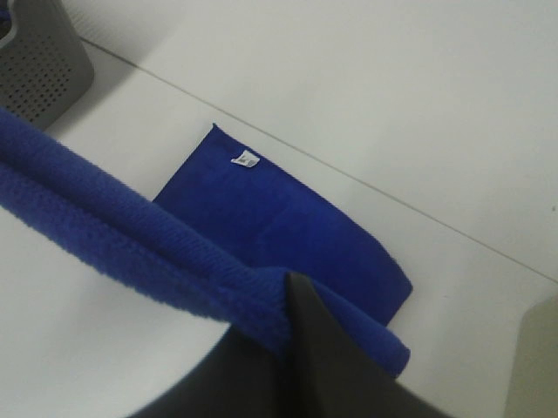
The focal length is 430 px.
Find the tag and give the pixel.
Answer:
[246, 159]

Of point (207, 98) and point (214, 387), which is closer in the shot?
point (214, 387)

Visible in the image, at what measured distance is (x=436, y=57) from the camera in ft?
1.813

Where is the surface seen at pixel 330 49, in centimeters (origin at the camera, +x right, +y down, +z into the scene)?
(6.4, -18.4, 55.4)

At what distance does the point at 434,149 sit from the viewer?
0.505m

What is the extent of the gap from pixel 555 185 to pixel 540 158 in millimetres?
35

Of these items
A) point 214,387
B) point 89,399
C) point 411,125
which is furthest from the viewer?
point 411,125

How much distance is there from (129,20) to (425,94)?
385 mm

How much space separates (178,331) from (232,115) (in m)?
0.246

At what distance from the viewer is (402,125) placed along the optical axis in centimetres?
51.5

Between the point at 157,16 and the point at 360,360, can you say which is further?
the point at 157,16

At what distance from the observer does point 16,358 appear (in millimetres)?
415

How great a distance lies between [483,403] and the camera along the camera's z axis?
420 mm

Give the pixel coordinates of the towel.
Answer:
(289,226)

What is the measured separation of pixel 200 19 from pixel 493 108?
1.246 feet

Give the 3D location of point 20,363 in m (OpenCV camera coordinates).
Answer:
(-0.243, 0.159, 0.413)

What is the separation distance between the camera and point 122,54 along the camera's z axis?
0.544 m

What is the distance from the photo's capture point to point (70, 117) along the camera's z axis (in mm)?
504

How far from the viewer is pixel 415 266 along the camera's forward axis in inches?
18.17
